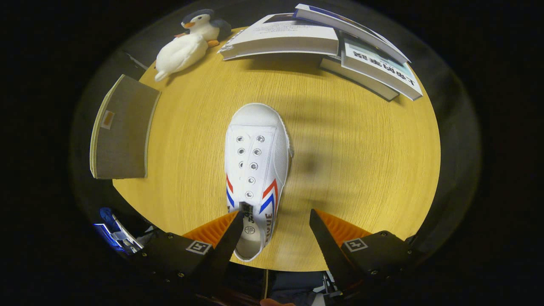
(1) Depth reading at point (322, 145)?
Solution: It's 0.210 metres away.
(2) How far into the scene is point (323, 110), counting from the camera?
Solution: Point (323, 110) sits about 0.208 metres away.
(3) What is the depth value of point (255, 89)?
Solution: I'd say 0.221 metres.
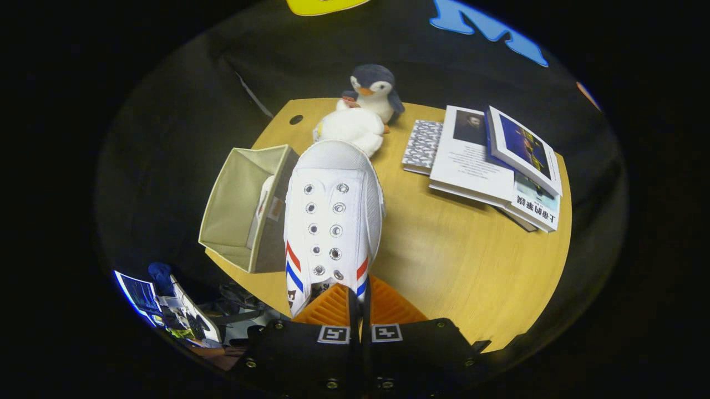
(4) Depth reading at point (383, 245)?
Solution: It's 0.381 metres away.
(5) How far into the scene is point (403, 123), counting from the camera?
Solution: Point (403, 123) sits about 0.465 metres away.
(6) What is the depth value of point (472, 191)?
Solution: I'd say 0.278 metres.
